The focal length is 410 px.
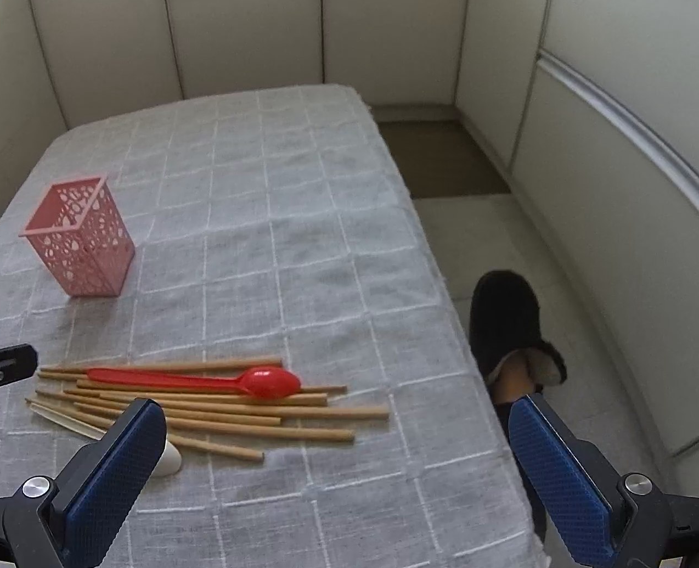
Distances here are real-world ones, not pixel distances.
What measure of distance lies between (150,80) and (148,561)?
110.6 cm

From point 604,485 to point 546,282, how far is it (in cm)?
83.7

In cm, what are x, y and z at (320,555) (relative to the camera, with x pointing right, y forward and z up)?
(-1.9, 22.8, -18.0)

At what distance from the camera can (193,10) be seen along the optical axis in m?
0.804

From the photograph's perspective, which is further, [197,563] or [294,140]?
[294,140]

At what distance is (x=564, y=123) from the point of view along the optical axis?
0.653m

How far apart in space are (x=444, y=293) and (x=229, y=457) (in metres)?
0.238

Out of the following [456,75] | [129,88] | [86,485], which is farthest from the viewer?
[456,75]

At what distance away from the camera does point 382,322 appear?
34.9 centimetres

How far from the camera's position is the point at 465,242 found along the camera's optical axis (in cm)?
87.7

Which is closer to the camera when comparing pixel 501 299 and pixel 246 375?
pixel 246 375

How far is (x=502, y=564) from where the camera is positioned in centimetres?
21.6

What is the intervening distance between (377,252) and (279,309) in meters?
0.112

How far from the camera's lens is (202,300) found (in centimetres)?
36.2

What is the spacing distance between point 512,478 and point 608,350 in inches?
20.72

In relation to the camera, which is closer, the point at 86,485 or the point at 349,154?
the point at 86,485

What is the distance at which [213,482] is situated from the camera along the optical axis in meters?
0.258

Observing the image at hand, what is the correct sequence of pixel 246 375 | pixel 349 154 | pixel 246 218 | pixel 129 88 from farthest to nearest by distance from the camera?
pixel 129 88
pixel 349 154
pixel 246 218
pixel 246 375

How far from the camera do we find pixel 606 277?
2.022 feet

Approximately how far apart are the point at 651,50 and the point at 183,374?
70.4cm

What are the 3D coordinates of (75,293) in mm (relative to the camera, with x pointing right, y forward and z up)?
(-279, 351, -11)

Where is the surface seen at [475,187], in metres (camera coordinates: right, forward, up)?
(0.328, 1.011, 0.250)

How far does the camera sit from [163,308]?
1.164ft
